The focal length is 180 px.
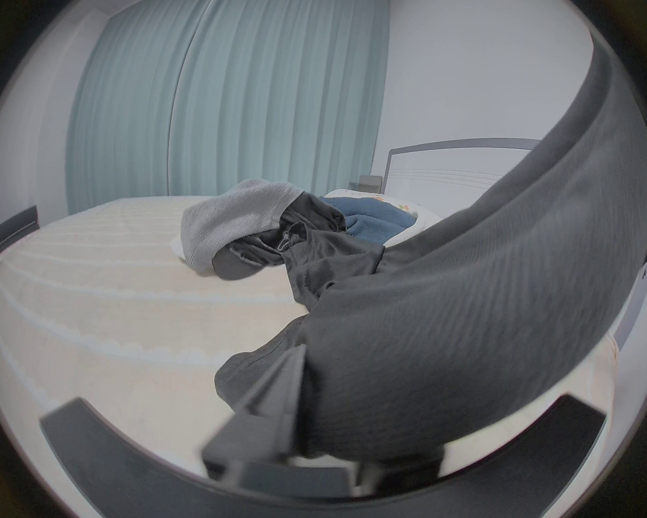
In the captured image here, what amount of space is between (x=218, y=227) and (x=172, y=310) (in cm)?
10.9

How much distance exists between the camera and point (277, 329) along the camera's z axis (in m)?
0.150

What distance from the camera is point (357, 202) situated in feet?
1.170

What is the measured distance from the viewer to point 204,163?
1.102 m

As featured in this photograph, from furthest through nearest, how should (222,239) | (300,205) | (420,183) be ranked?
1. (420,183)
2. (300,205)
3. (222,239)

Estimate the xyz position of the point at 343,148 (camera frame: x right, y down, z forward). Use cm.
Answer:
(17.4, -94.8, 135.2)

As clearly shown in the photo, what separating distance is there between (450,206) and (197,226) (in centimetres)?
89.0

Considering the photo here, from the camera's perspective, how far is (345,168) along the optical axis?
1.451m

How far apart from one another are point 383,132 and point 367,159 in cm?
27.3

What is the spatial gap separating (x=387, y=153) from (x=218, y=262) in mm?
1422

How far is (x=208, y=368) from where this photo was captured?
10.0 centimetres

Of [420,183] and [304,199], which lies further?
[420,183]

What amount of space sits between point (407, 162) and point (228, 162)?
1279 mm

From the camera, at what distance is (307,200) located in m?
0.296

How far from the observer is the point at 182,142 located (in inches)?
38.35

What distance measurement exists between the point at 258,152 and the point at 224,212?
1297 mm

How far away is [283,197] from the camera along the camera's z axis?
26.1cm

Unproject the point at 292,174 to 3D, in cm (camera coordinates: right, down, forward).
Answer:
(-24.9, -68.3, 132.1)

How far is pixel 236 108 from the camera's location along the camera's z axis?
3.230 feet

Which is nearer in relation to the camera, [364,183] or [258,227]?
[258,227]

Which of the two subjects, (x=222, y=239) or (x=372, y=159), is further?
(x=372, y=159)

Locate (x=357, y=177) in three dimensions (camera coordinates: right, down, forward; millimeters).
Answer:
(314, -749, 1515)

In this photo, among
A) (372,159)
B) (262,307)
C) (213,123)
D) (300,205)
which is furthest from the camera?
(372,159)
